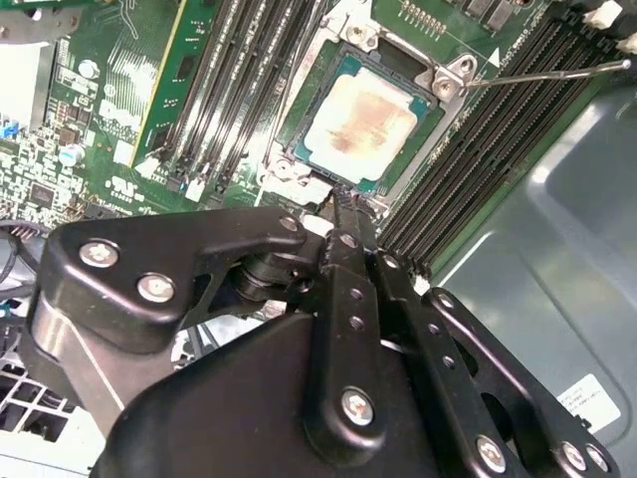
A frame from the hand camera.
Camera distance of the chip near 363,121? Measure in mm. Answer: 183 mm
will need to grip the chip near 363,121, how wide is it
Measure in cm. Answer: 4.3 cm
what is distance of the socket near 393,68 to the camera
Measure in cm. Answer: 17.6 cm
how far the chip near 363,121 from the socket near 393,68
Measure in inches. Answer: 1.0 in
